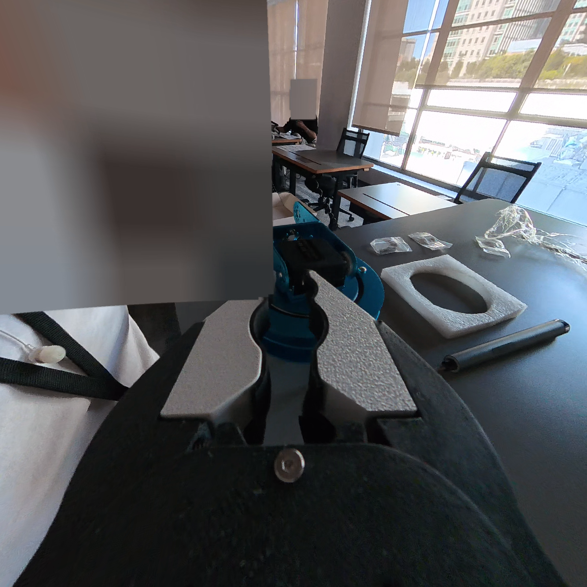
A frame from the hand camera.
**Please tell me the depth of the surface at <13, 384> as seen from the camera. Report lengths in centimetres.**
Approx. 15.7 cm

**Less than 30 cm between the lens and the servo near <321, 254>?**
Yep

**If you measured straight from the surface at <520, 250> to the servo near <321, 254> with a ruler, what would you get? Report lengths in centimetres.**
Approx. 41.9 cm

